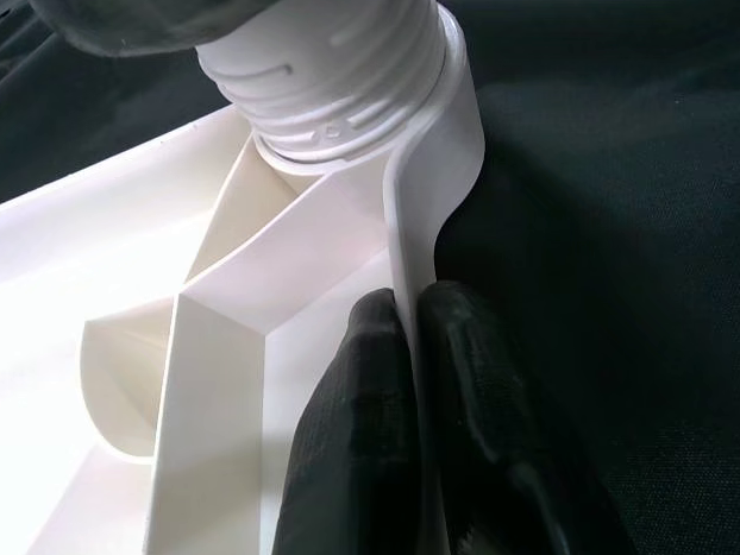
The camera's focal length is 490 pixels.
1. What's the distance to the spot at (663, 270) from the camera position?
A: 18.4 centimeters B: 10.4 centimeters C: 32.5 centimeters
B: 10.4 centimeters
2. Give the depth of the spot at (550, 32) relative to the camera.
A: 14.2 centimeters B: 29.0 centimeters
A: 14.2 centimeters
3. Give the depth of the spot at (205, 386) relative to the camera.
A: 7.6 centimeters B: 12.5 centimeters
B: 12.5 centimeters
